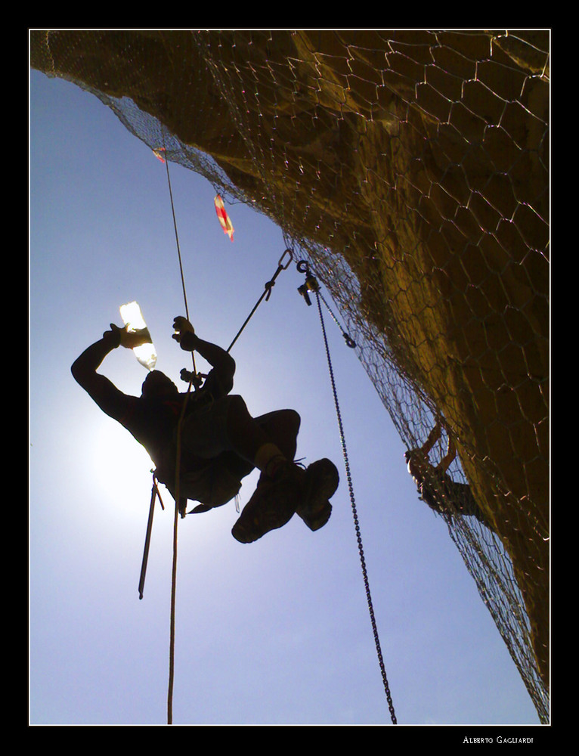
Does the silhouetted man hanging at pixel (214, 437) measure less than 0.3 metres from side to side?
nope

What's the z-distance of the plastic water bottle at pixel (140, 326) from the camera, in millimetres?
approx. 3040 millimetres

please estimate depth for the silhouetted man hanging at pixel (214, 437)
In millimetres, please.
approx. 2512 millimetres

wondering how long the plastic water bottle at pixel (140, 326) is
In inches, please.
approx. 13 inches

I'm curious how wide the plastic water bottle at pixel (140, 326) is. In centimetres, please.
approx. 8 centimetres

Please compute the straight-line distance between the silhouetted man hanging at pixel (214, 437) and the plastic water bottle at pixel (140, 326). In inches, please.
approx. 31 inches

